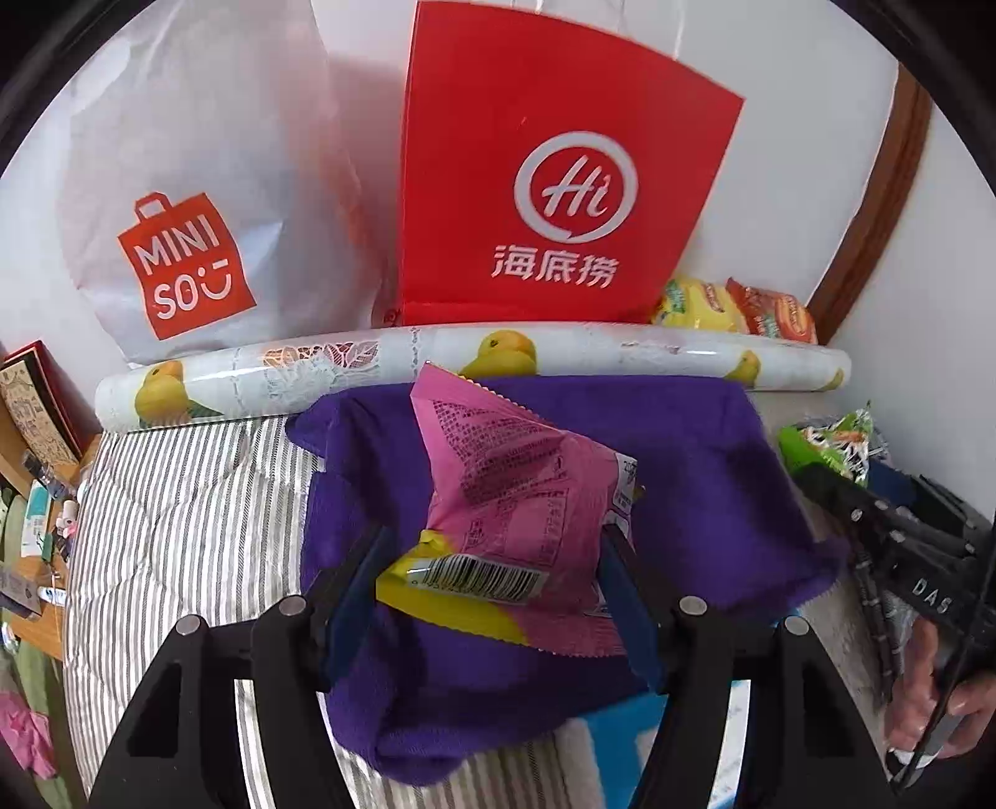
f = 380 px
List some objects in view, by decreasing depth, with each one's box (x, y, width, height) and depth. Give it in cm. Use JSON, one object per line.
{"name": "red snack bag", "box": [726, 278, 91, 66], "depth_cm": 40.2}
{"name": "yellow snack bag", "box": [652, 276, 96, 58], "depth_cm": 35.0}
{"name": "purple cloth", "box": [286, 376, 554, 409], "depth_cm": 25.5}
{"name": "white patterned roll", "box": [95, 322, 756, 110], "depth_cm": 21.6}
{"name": "red paper bag", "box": [401, 0, 342, 324], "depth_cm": 19.5}

